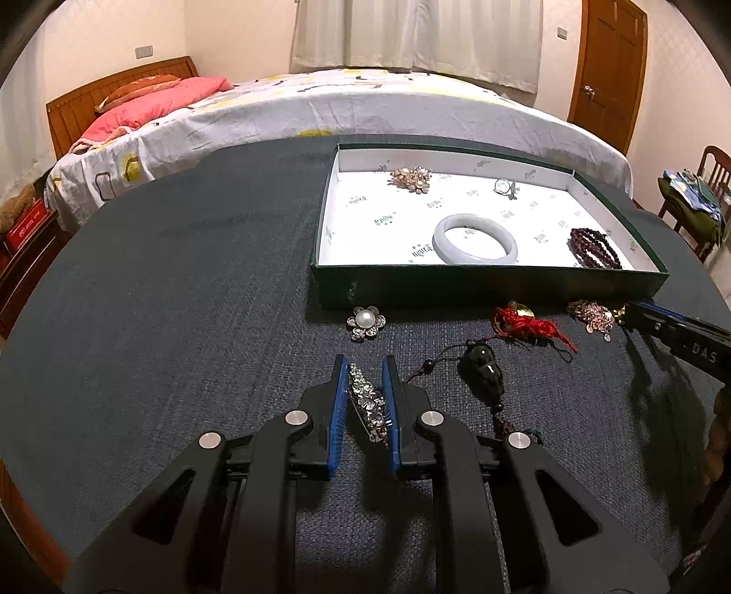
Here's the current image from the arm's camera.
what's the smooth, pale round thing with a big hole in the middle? a bangle
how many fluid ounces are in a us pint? there are 16 us fluid ounces in a us pint.
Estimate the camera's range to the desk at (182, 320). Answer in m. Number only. 0.161
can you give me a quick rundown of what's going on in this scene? a gripper is holding a small sparkly piece over a table covered in dark cloth, with other jewelry and trinkets lying around. behind them is a shallow box with a few more accessories inside. in the background there's a bed, a wooden door and a chair.
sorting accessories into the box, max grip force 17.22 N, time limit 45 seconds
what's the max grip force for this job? 17.22 N
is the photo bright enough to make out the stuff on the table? yes, it's well lit
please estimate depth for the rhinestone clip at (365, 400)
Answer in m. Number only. 0.112
